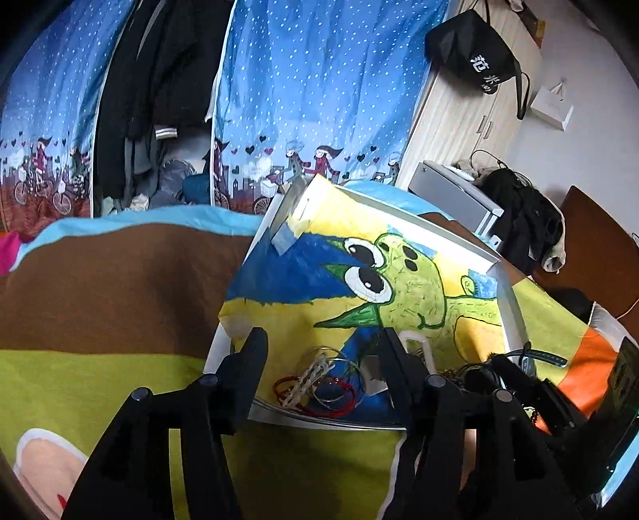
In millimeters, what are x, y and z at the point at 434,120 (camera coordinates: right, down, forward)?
(450, -592, 765)

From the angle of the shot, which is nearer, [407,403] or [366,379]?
[407,403]

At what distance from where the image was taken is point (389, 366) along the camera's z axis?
0.308ft

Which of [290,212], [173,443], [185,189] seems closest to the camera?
[173,443]

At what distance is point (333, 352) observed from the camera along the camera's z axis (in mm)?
192

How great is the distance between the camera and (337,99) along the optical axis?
615 millimetres

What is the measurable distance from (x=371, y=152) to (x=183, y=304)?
73.3 cm

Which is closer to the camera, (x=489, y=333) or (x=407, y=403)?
(x=407, y=403)

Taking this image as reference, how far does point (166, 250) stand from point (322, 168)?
625 millimetres

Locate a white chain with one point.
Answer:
[305,380]

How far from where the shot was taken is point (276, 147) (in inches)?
27.15

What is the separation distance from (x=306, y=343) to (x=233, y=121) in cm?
65.1

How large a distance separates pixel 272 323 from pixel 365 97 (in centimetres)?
72.7

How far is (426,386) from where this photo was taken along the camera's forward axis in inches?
2.87

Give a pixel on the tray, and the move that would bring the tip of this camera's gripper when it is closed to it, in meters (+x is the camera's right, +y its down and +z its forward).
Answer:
(507, 316), offset (0.284, 0.036, 0.158)

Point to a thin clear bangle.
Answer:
(333, 376)

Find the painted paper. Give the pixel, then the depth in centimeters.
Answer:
[399, 287], 26.5 centimeters

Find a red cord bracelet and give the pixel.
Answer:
(343, 393)

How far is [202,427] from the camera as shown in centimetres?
5.2

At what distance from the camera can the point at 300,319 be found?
20.2 cm

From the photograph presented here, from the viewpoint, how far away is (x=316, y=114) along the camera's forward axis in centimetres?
64.3

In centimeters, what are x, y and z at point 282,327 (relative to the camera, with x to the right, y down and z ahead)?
(-3.1, 4.6, 19.1)
